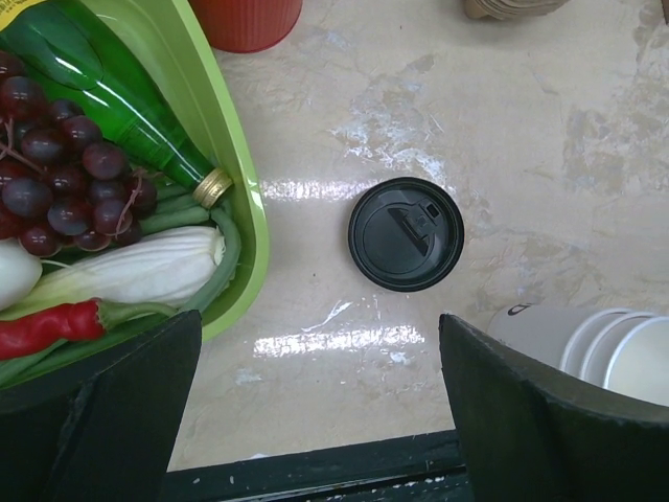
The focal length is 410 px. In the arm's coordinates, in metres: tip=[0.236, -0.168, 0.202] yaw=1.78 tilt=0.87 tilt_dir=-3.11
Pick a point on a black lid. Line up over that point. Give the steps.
Black lid: pixel (405, 227)
Where the gripper would land: (281, 285)
Offset right in the picture ≈ 0.100 m
Offset up in the picture ≈ 0.048 m
Picture right, in the arm's axes = (cos(yaw), sin(yaw)) = (cos(1.78), sin(1.78)) = (-0.208, 0.978)
Picture up, in the arm's axes = (-sin(yaw), cos(yaw)) = (-0.978, -0.208)
Move = offset right * picture right + offset up * picture up = 0.100 * (-0.208, 0.978) + 0.048 * (-0.978, -0.208) = (-0.068, 0.088) m
Target = tip + move = (0.236, -0.168) + (-0.068, 0.088) = (0.168, -0.080) m
Distance to move = sqrt((-0.068)^2 + 0.088^2) = 0.111 m
Lined up before moving (within 0.02 m)? 0.111 >= 0.02, so no
